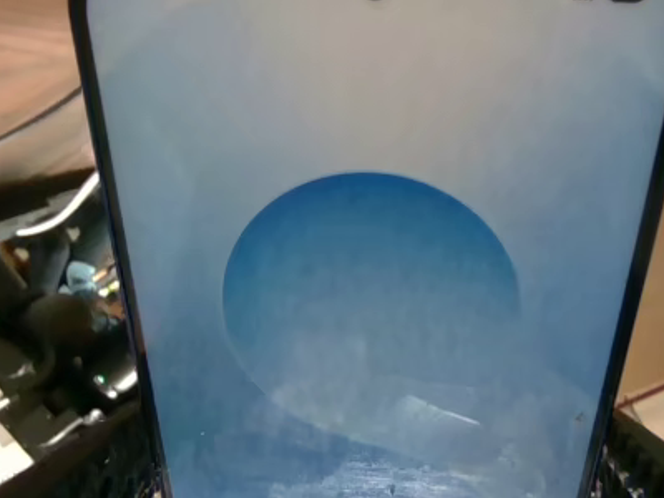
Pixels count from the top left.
Do you have the blue-screen phone in sight? Yes or no?
Yes
the point at (533, 434) further than 100 mm from cam
Yes or no?
No
